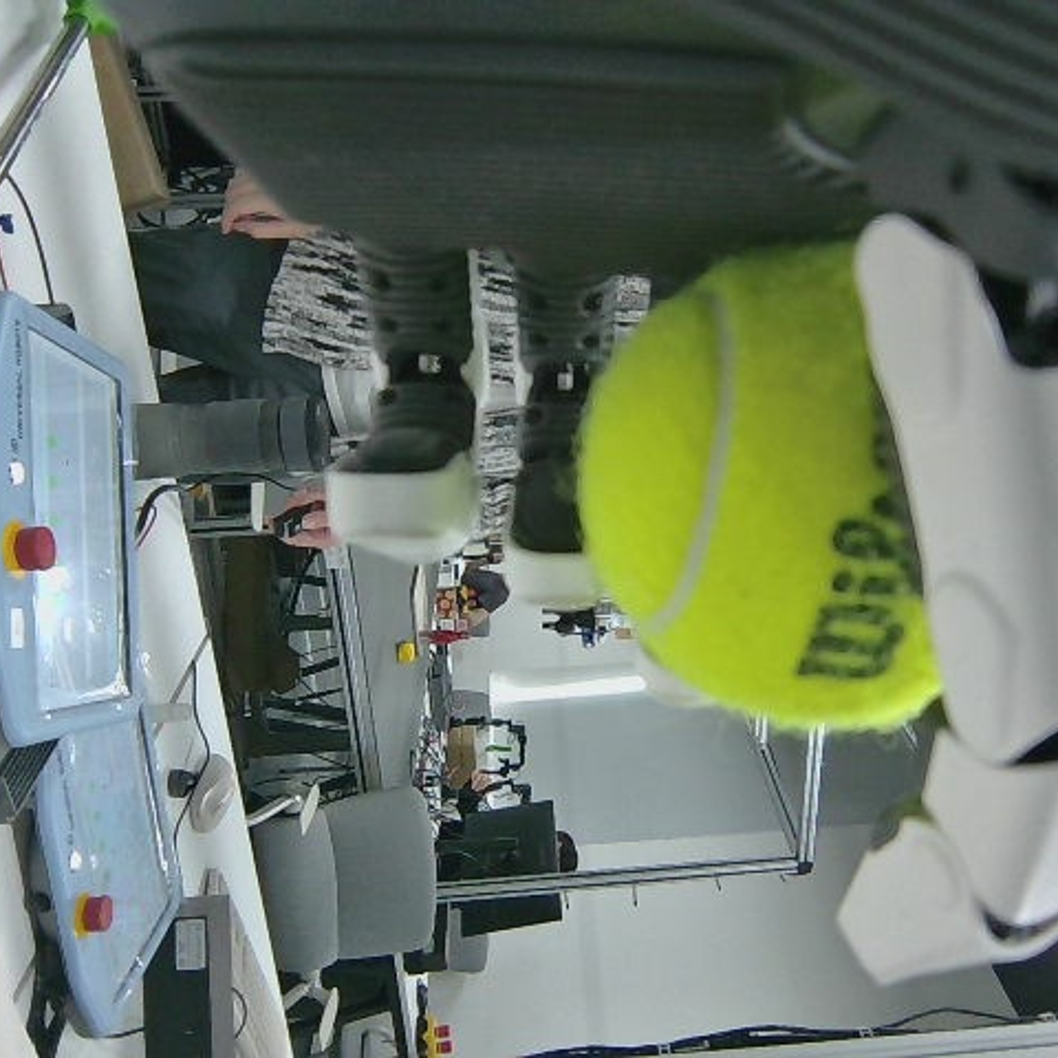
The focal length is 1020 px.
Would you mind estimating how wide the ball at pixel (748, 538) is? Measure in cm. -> The ball at pixel (748, 538): about 3.5 cm.
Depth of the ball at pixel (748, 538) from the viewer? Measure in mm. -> It's 105 mm away.
